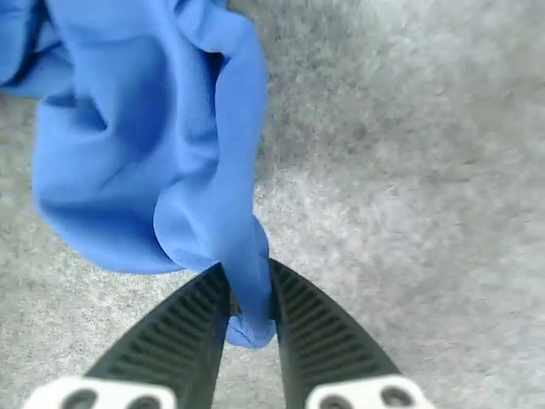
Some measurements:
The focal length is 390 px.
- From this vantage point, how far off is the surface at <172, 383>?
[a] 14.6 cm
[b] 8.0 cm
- b
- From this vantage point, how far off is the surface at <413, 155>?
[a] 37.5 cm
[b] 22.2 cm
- b
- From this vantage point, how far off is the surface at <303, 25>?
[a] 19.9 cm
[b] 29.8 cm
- a
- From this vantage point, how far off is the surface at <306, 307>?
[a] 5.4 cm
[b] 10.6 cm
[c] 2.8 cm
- b
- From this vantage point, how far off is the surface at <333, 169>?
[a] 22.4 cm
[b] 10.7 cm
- a
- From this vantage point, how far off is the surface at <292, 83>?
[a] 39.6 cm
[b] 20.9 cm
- b
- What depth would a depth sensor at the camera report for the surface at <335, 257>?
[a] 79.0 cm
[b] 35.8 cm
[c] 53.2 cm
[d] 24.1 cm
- d
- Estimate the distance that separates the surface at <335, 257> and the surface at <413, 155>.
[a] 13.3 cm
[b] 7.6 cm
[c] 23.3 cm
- b
